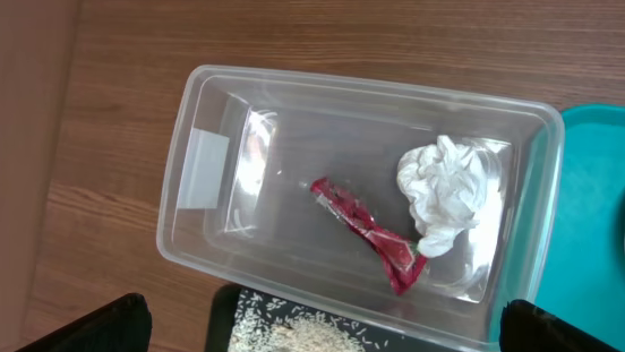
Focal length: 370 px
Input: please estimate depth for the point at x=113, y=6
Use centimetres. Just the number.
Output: 54.0
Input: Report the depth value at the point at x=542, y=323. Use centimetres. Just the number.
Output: 7.6
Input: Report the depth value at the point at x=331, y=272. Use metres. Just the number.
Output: 0.395
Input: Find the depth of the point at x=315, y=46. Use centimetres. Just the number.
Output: 42.8
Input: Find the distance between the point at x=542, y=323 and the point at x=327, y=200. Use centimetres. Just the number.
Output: 27.7
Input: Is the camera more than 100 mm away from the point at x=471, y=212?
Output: Yep.
